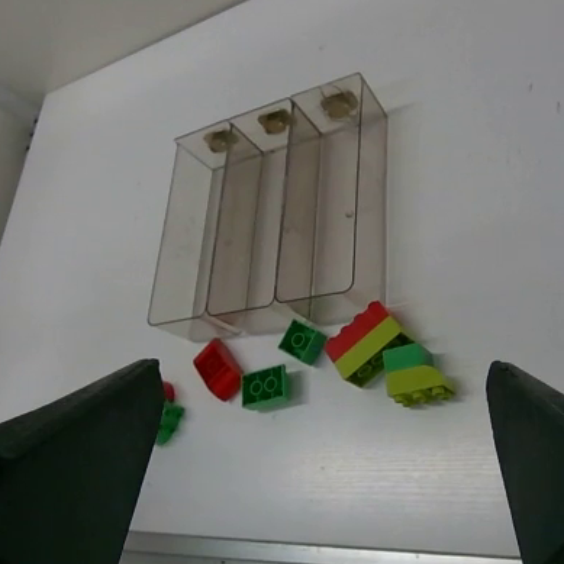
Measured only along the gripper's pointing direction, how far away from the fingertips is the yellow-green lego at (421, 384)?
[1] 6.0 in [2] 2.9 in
1
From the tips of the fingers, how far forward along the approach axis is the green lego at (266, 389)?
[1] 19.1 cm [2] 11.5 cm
1
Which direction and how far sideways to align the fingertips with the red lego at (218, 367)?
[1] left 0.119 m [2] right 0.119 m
1
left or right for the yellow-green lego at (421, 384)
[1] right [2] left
1
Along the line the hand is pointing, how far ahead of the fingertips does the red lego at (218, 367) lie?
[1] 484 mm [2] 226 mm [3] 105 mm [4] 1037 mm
2
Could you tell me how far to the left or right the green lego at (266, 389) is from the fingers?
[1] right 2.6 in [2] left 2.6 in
2
